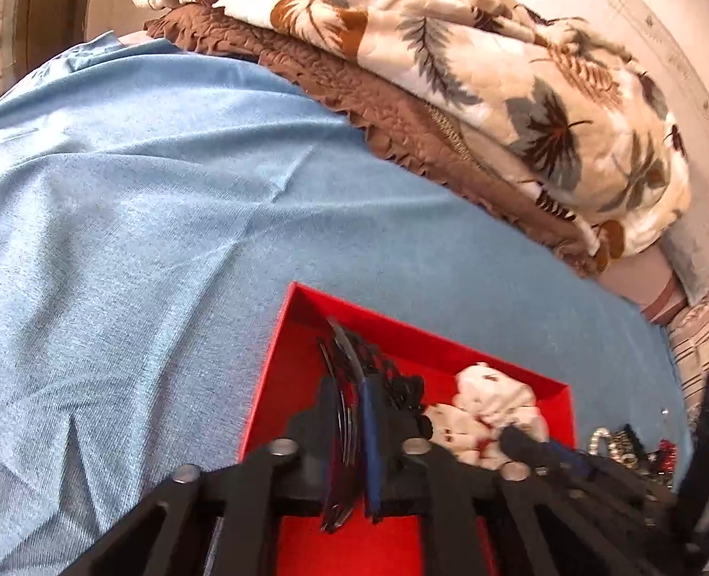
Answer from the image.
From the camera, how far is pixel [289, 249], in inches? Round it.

9 inches

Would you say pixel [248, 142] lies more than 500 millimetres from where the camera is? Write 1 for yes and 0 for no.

0

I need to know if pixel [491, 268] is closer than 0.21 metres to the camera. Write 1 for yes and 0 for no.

0

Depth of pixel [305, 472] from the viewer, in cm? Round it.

7 centimetres

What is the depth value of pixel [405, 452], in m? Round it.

0.07 metres

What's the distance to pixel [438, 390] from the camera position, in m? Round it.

0.20 metres

